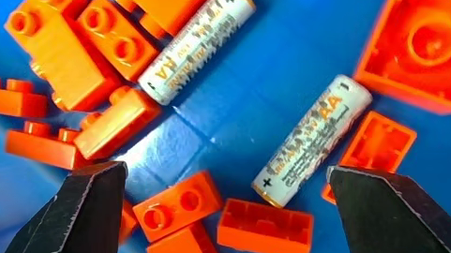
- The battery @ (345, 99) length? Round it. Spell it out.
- five centimetres
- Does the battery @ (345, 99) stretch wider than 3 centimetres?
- no
